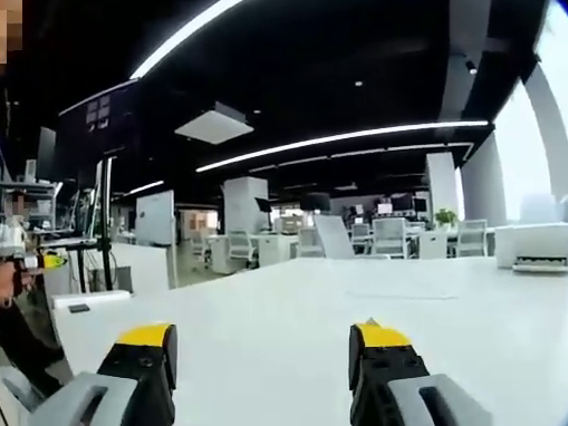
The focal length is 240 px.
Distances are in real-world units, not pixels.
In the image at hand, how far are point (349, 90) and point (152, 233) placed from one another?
127.87 inches

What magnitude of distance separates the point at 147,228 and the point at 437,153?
6100 millimetres

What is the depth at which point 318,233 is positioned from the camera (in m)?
1.48

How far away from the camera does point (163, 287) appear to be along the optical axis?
6.284ft

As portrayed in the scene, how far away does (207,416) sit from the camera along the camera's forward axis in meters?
0.15

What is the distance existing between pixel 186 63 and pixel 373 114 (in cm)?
303.5

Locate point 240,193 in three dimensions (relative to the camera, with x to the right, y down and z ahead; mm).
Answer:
(-995, -452, 5332)

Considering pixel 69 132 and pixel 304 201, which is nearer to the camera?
pixel 69 132

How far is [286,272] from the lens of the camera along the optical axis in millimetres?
893

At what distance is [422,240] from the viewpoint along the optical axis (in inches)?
104.91

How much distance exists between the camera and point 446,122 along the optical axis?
3.17m

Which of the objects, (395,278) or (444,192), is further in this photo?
(444,192)

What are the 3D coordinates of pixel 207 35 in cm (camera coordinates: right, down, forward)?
(-72.5, -182.5, 178.8)

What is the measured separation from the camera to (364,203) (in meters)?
5.75

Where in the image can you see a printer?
[539,247]

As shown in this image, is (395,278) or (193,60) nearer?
(395,278)

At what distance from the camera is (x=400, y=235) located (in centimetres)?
284.7

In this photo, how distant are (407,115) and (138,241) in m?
4.69
